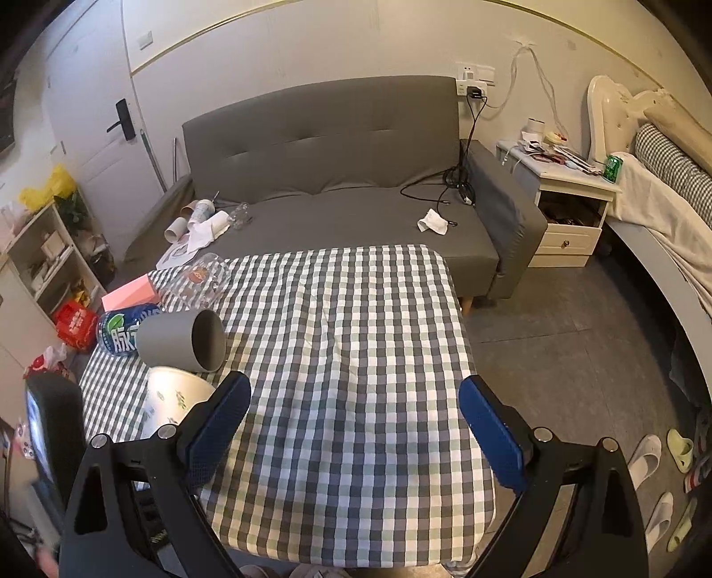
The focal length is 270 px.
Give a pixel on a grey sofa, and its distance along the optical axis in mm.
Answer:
(338,177), 1009 mm

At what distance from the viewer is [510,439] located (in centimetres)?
6.6

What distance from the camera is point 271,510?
0.177m

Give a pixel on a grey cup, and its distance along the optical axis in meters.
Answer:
(183, 340), 0.238 meters

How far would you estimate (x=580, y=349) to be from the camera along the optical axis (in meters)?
0.750

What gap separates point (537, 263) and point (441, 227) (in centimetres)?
62.9

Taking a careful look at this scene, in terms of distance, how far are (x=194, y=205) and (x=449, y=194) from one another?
1.063 meters

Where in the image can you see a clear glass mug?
(200,279)

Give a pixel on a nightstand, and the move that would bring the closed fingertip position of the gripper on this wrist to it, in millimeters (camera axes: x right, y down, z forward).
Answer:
(565, 208), offset (945, -443, 795)

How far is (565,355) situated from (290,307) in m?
0.940

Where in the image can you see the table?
(347, 356)

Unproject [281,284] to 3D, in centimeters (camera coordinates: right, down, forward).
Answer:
(-10.4, -1.9, 37.1)

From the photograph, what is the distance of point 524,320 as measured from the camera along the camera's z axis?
0.875 meters

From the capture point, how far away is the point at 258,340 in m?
0.311

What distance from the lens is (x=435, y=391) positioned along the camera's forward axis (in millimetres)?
243

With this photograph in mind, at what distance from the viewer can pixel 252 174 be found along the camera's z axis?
100.7cm

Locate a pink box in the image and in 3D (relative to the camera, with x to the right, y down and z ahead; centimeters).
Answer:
[129,295], at (-36.3, -0.5, 32.9)

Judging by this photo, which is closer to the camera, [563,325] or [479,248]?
[479,248]

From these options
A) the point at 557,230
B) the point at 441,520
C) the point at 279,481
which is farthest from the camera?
the point at 557,230

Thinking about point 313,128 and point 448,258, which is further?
point 313,128

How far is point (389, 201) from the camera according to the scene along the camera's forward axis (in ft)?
3.012

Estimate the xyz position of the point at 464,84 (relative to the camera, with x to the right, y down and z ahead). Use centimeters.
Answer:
(42.8, -85.1, 77.7)

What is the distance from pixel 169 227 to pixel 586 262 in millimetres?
1949
